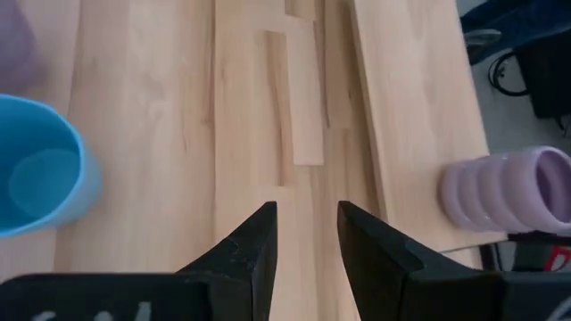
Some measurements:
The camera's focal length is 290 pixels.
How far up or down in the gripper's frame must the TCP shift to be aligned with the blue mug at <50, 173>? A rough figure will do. 0.05 metres down.
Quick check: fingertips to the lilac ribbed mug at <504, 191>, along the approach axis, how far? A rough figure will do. About 0.16 metres.
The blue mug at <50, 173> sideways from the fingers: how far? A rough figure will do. 0.22 metres to the left.
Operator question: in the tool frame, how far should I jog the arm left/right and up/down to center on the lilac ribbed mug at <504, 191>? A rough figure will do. 0.21 metres to the right, then 0.07 metres down.
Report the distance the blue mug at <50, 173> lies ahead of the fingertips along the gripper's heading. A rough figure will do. About 0.14 metres.
